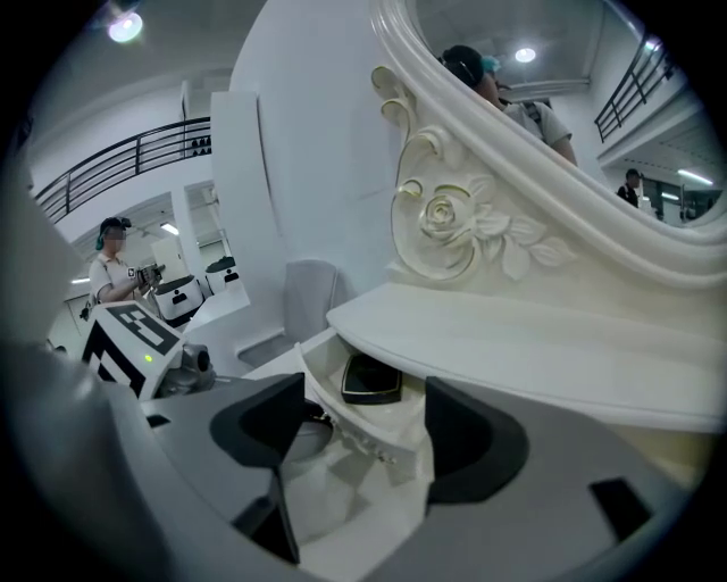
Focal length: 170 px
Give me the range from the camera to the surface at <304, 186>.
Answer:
46.7 cm
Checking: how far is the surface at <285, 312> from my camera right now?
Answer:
79.4 cm
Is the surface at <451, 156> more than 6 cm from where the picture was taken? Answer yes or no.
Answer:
Yes
